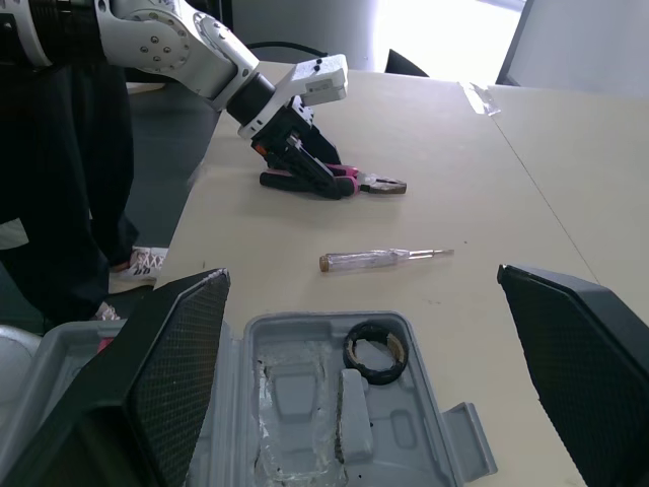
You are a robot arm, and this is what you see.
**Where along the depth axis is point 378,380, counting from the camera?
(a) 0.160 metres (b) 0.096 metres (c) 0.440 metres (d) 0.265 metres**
d

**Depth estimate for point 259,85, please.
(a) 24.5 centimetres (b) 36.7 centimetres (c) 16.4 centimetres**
b

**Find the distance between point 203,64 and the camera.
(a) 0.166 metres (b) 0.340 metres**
b

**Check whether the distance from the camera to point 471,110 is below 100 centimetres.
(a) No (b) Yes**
b

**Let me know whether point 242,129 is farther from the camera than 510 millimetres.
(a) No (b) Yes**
a

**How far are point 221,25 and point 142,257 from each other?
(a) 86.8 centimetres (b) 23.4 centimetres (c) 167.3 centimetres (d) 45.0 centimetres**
a

